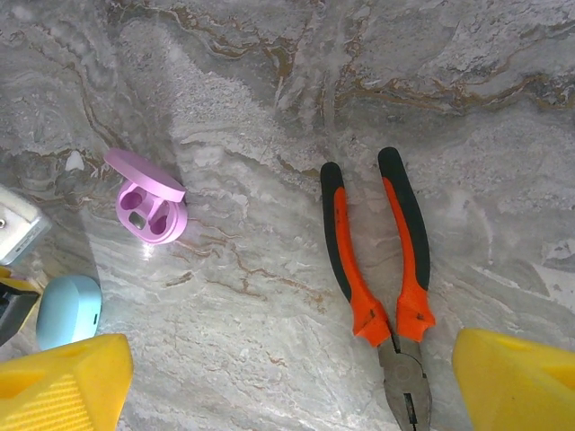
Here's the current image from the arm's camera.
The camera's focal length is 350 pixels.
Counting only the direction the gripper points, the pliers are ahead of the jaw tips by 55 mm.
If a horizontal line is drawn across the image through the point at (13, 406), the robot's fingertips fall above it.
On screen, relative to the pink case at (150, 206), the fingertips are lower.
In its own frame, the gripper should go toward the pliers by 62 mm right and 90 mm down.
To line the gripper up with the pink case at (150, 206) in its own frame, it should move 98 mm left and 28 mm down.
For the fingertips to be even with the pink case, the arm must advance 158 mm.
